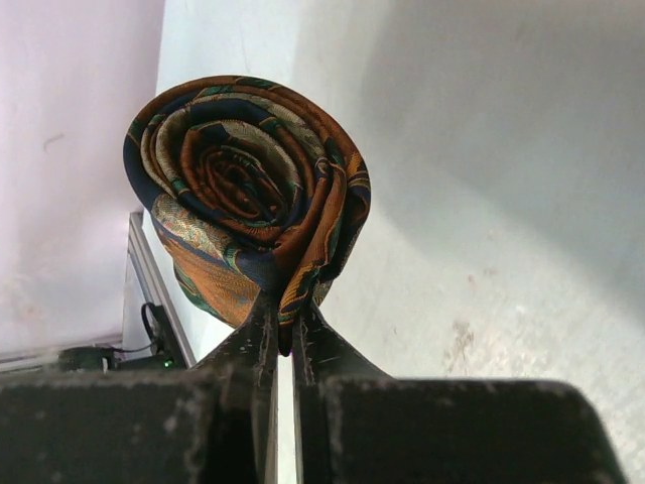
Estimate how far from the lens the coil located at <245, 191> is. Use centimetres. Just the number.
13.9
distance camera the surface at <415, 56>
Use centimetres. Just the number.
19.2
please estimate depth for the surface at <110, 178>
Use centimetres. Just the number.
65.2
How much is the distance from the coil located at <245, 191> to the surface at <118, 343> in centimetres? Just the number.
82.5
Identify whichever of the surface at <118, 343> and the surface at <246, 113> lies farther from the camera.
surface at <118, 343>
